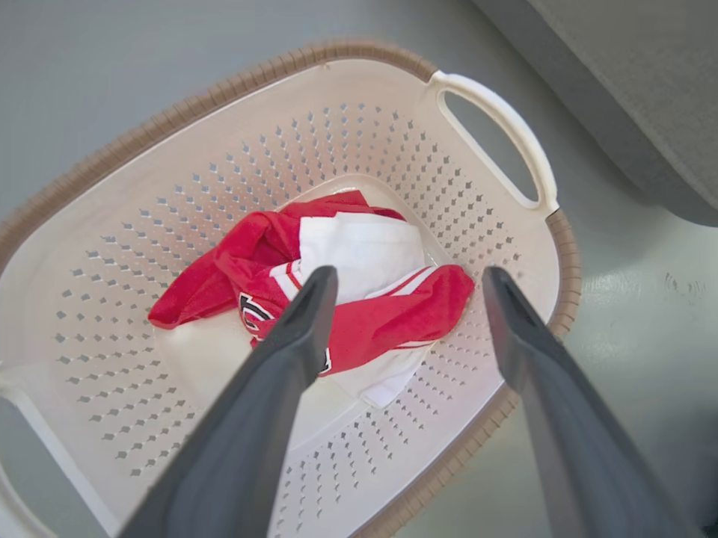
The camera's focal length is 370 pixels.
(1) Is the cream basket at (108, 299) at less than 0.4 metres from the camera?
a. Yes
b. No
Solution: a
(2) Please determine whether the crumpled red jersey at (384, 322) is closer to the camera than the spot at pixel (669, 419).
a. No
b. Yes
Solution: b
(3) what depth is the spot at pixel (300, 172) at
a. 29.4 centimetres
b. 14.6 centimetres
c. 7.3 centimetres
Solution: a
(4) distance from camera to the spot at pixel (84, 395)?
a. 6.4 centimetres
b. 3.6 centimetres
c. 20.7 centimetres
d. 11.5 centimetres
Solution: c
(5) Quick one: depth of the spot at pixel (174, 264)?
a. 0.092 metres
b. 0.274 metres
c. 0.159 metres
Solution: b
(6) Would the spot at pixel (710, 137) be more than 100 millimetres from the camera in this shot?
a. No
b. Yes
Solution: b
